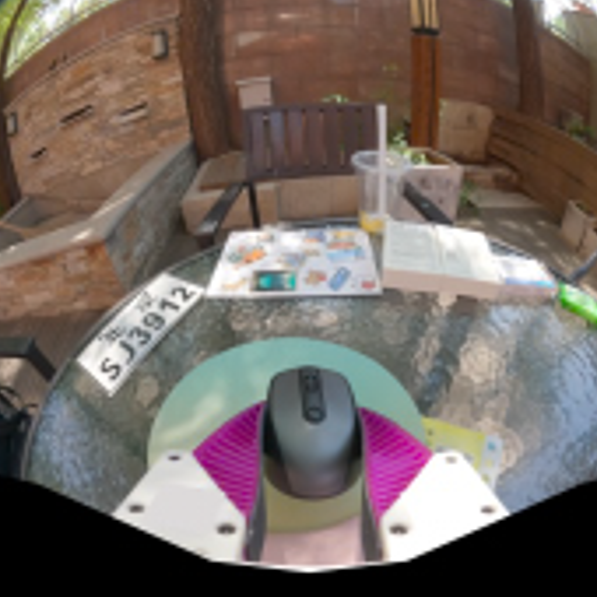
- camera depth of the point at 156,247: 72.7 in
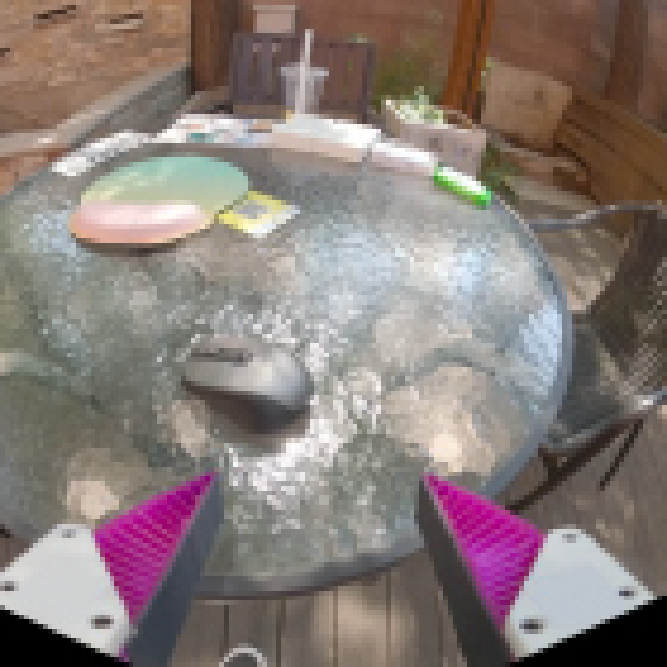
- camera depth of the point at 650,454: 45.2 in
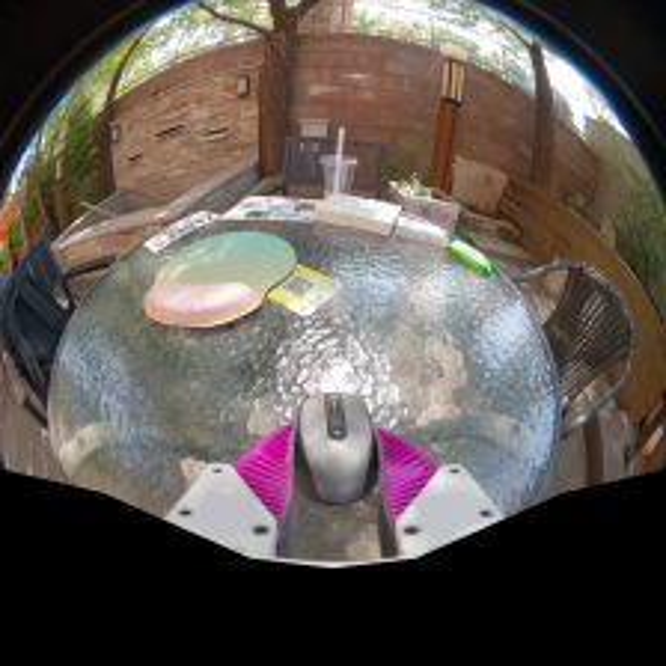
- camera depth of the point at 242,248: 15.6 in
